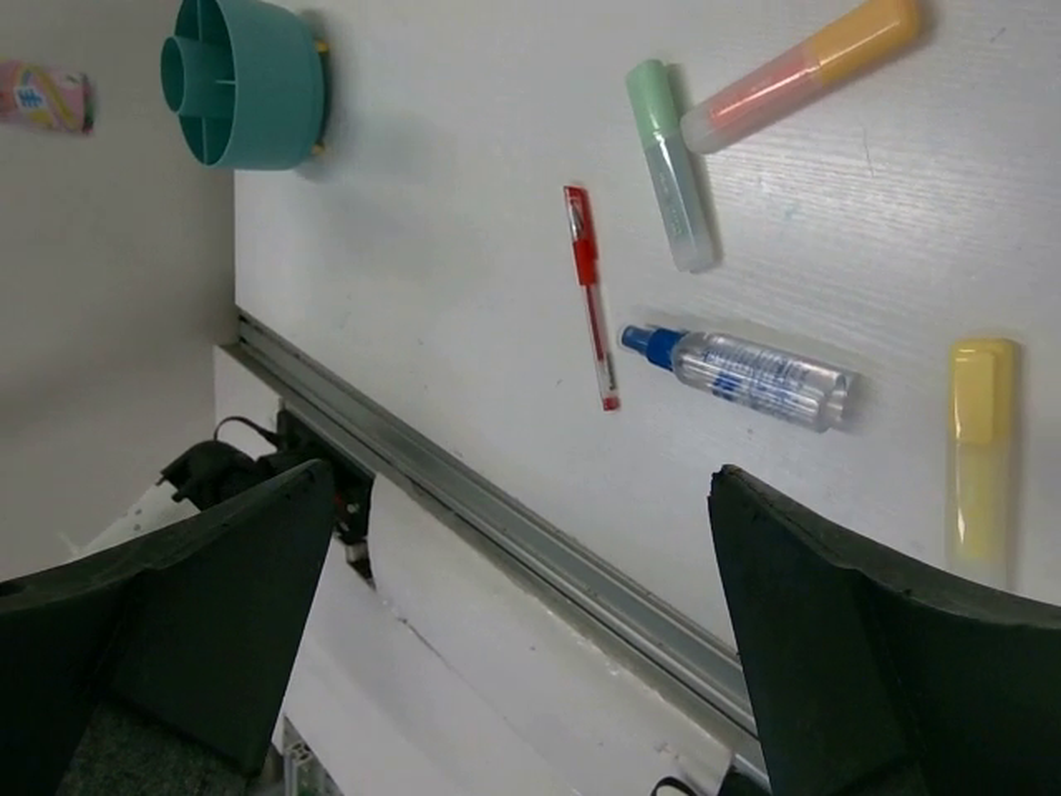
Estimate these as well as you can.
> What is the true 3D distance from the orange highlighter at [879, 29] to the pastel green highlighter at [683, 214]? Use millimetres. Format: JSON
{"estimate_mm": 122}
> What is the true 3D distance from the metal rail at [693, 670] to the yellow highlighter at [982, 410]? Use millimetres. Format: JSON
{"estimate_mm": 246}
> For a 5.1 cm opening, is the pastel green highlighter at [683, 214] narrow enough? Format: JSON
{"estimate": true}
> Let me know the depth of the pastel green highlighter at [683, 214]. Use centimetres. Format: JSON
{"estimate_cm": 36.1}
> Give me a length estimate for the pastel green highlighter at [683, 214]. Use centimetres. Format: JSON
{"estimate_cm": 11.9}
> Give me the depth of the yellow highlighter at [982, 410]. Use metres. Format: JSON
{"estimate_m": 0.277}
